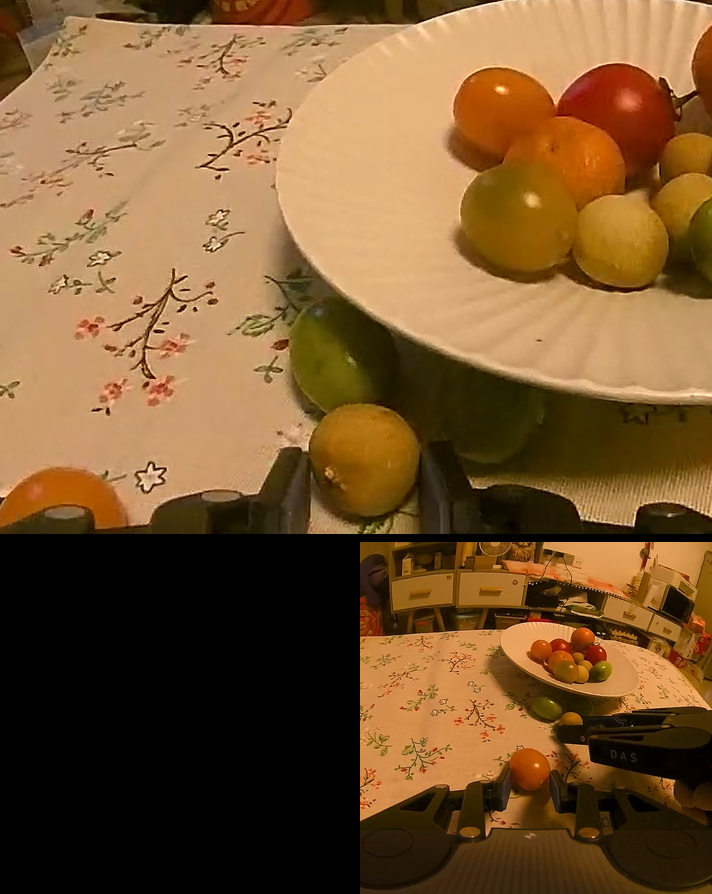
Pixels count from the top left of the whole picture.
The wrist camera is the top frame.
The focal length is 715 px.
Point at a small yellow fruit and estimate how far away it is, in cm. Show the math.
Pixel: (365, 458)
Opposite edges: (347, 405), (387, 516)
Size in the image = sqrt((387 - 347)**2 + (516 - 405)**2) = 118 px
Physical size ~ 2.6 cm
Distance from the camera = focal length * physical size / size in the image = 715 * 2.6 / 118 = 15.8 cm
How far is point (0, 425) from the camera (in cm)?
20.1
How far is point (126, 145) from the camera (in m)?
0.32
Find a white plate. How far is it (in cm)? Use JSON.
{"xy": [370, 224], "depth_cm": 19.2}
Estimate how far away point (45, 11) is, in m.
1.41
